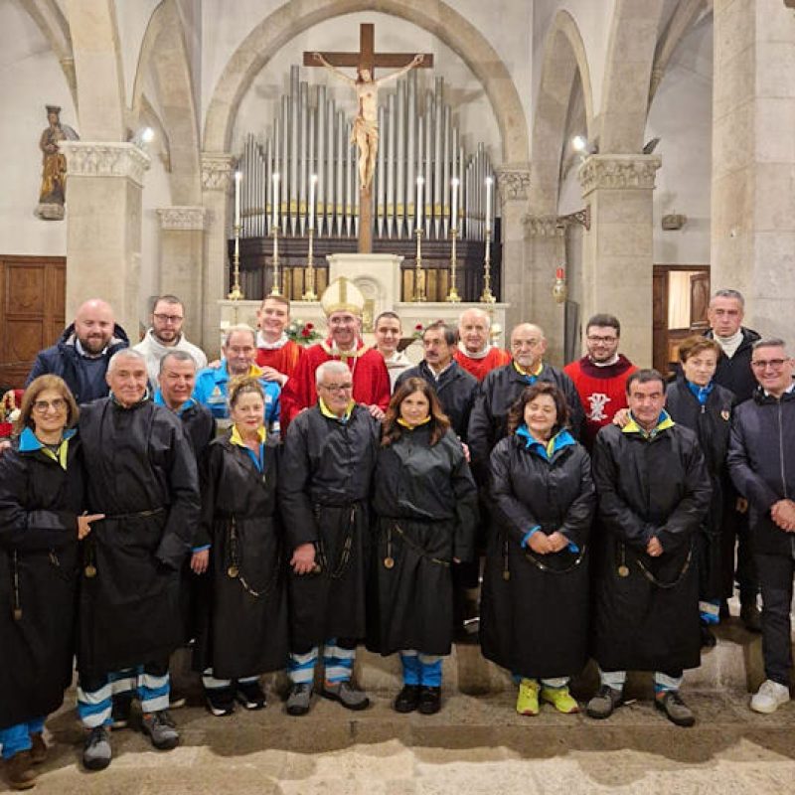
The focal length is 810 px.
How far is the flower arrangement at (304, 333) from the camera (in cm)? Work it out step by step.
Edge pixels: (286, 333), (321, 333)
Real span ≈ 28.3 cm
Apparent span = 321 - 286 = 35 px
Depth = focal length × real span / apparent span = 810 × 28.3 / 35 = 654.9 cm
